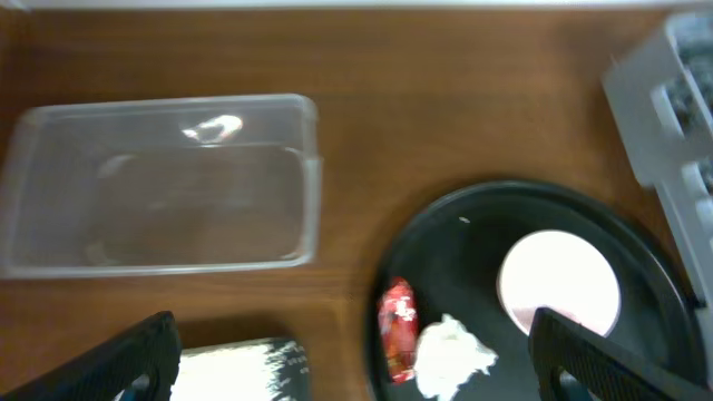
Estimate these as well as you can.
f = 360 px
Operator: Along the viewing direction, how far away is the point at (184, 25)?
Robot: Close to 542 millimetres.
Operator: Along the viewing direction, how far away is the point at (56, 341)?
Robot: Close to 423 millimetres.
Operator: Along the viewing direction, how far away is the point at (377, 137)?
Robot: Close to 484 millimetres.
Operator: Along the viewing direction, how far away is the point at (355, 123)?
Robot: Close to 491 millimetres.
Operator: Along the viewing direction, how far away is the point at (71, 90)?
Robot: Close to 517 millimetres.
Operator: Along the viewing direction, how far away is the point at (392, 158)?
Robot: Close to 475 millimetres.
